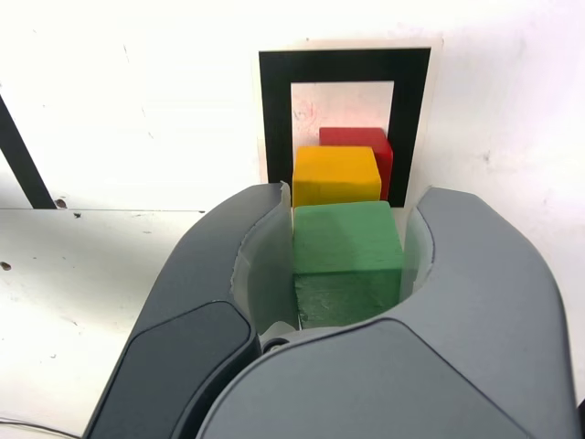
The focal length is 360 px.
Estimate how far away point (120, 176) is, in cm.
25.8
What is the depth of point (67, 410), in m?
0.463
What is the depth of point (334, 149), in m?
0.187
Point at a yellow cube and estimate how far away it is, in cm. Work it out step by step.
Position in the image: (335, 175)
Endpoints: (293, 177), (379, 172)
Span in pixels = sqrt((379 - 293)**2 + (177 - 172)**2) = 86 px
Actual span ~ 4.0 cm
Depth = focal length * actual span / span in pixels = 360 * 4.0 / 86 = 16.7 cm
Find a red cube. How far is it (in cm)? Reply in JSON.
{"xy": [361, 137], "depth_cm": 21.6}
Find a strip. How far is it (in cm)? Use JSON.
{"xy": [23, 160], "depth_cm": 25.5}
